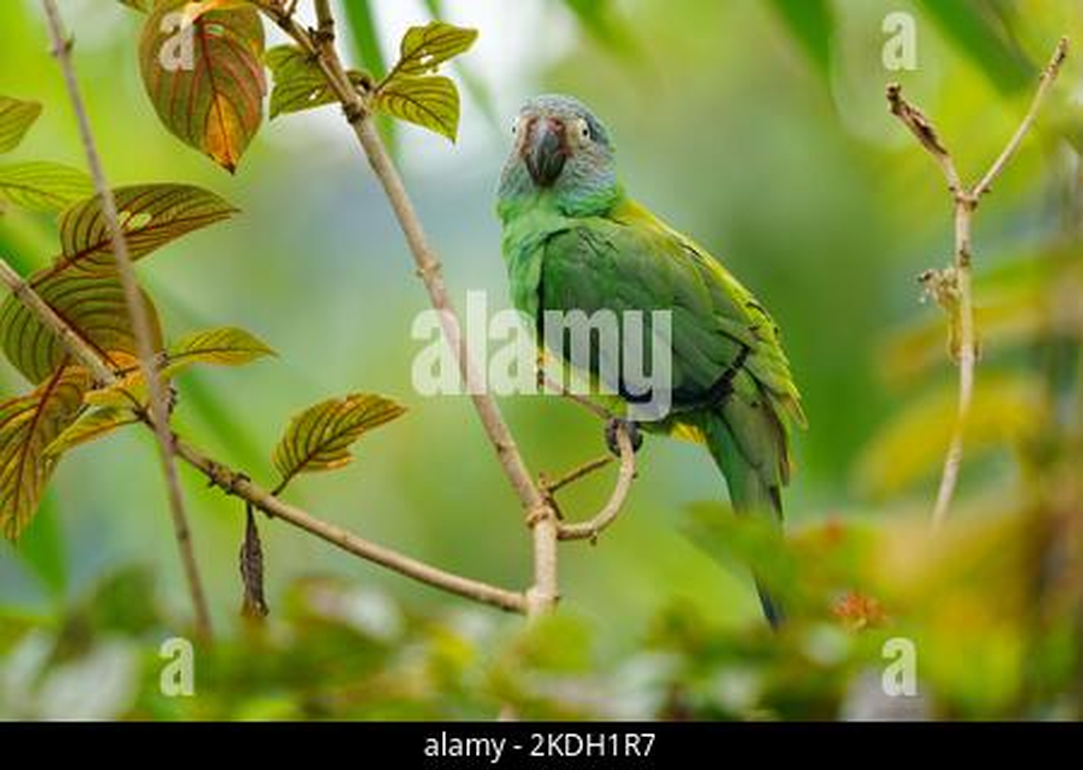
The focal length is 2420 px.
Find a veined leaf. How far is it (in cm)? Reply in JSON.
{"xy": [135, 222], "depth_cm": 99.6}
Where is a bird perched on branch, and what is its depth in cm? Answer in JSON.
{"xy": [648, 277], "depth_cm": 119.6}
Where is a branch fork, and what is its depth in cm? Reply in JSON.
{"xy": [961, 275], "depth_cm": 95.0}
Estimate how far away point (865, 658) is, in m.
0.863
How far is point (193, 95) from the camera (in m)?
0.995
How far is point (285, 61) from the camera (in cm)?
98.6
